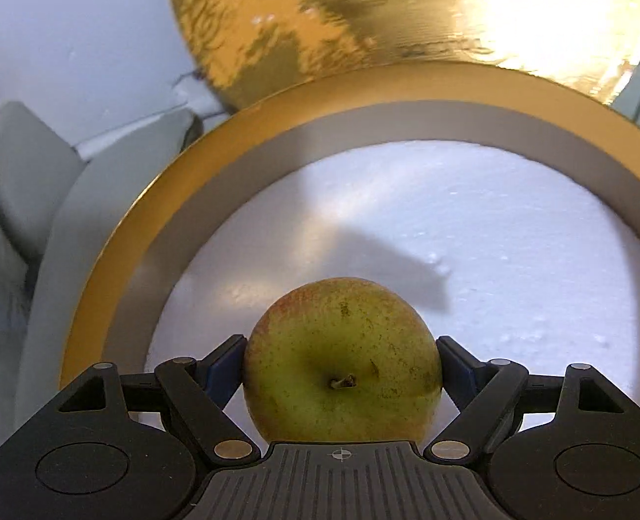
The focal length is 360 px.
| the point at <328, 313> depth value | 11.3cm |
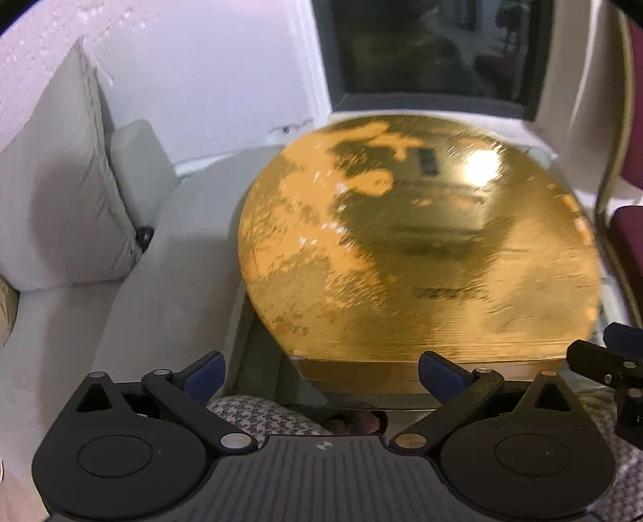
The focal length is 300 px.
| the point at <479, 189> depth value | 25.1cm |
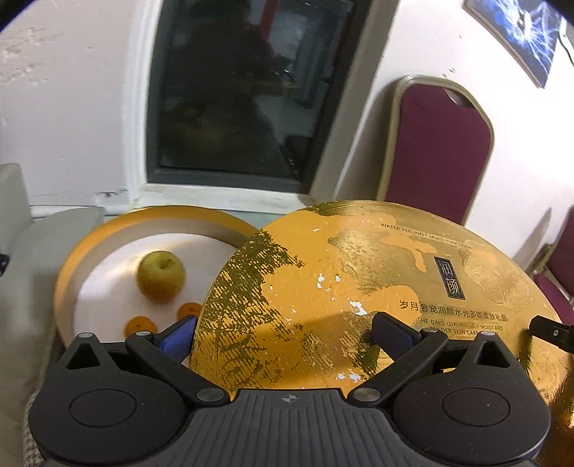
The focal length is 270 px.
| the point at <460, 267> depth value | 20.3cm |
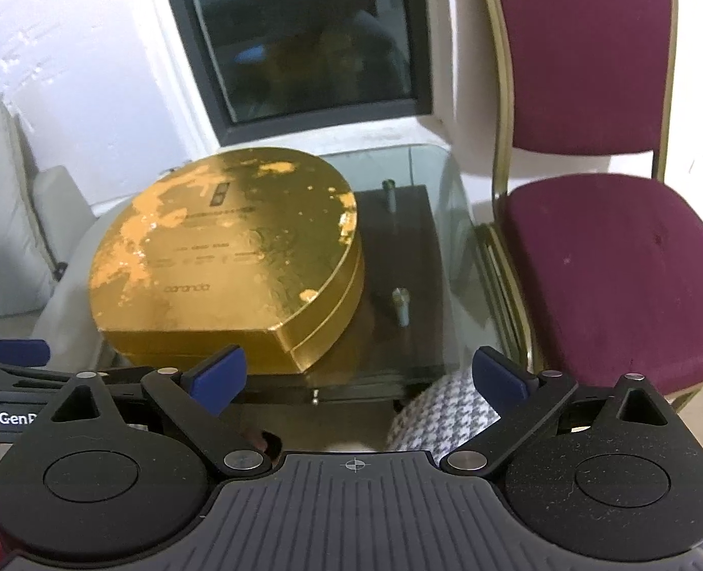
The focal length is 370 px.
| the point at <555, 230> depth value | 47.8cm |
